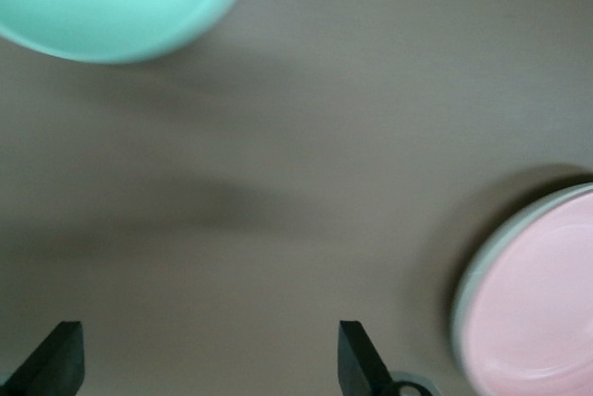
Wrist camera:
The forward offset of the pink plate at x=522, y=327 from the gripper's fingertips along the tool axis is 168 mm.
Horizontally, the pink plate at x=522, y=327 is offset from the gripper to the right.
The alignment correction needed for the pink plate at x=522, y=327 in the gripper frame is 233 mm to the right and 79 mm down.
